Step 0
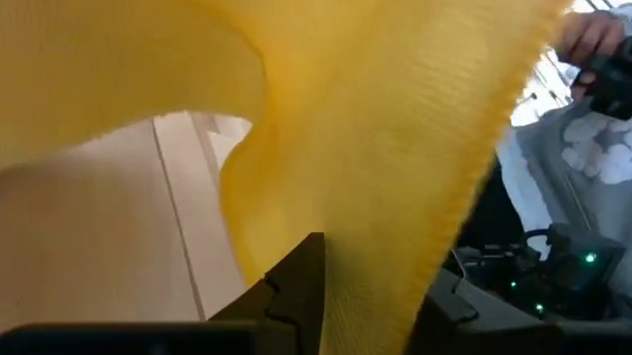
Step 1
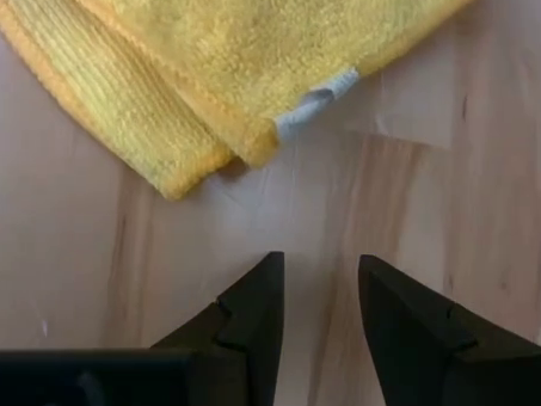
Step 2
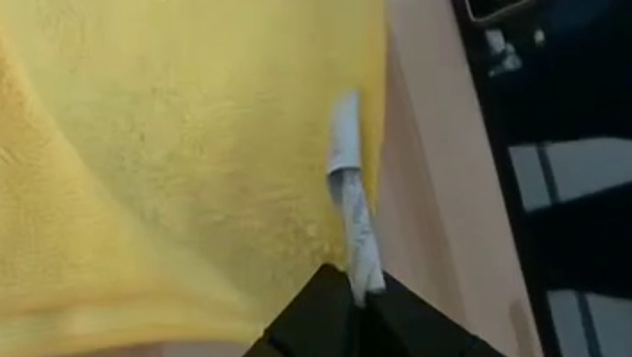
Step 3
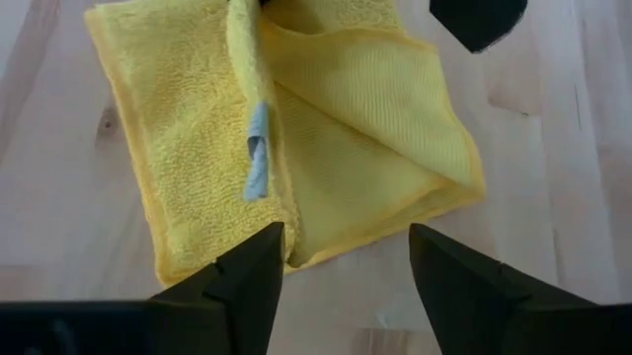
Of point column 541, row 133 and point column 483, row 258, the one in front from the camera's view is point column 483, row 258.
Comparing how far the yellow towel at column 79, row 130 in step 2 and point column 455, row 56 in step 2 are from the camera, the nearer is the yellow towel at column 79, row 130 in step 2.
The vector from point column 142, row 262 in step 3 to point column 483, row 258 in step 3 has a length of 13.8 cm.
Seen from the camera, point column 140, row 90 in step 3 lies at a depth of 14.9 cm.
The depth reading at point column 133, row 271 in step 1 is 10.2 cm.
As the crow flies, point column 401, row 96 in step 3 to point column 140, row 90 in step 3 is 12.8 cm.
